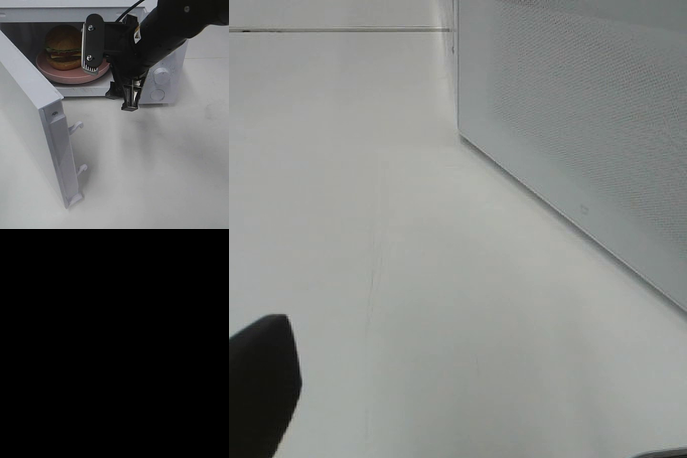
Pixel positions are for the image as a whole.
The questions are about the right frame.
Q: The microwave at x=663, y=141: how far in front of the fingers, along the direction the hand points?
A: 22.7 centimeters
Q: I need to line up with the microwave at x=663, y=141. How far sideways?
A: Right 11.3 centimeters
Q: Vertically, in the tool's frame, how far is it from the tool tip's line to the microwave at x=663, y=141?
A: Up 0.3 centimeters
